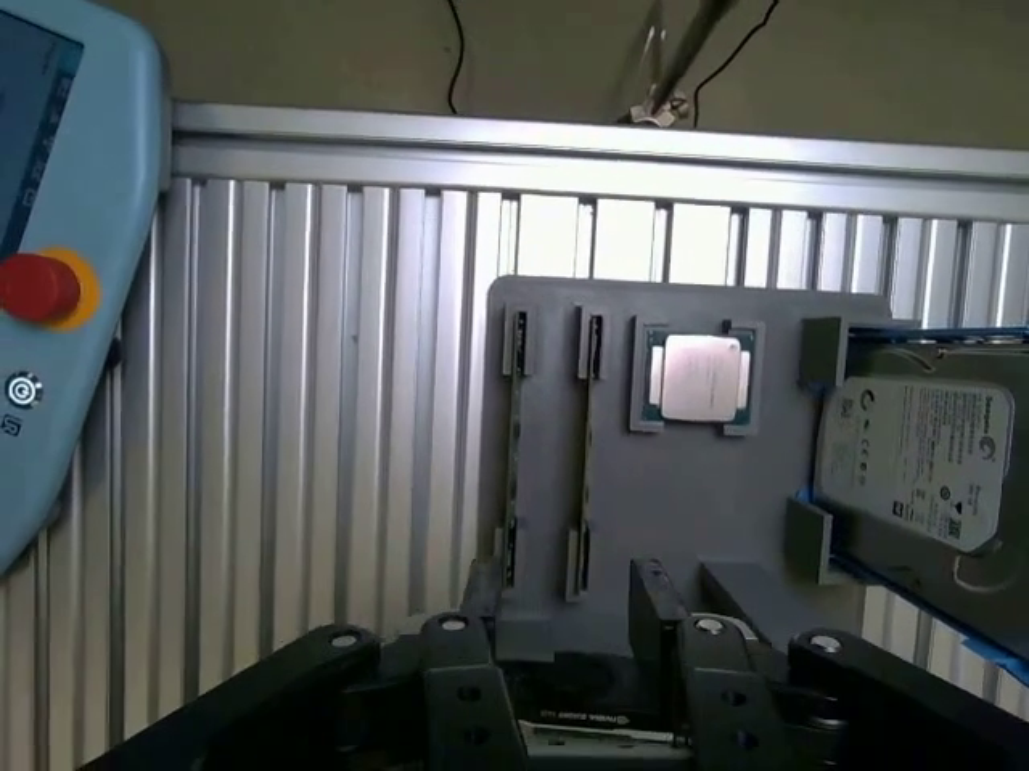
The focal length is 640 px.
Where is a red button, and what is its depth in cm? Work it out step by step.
Position in the image: (40, 289)
Opposite edges: (40, 256), (40, 323)
Size in pixels = 323 - 256 = 67 px
Physical size ≈ 2.8 cm
Distance = focal length · physical size / size in pixels = 640 · 2.8 / 67 = 26.7 cm
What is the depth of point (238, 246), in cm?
32.4
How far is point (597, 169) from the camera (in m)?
0.324
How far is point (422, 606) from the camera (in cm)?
33.4
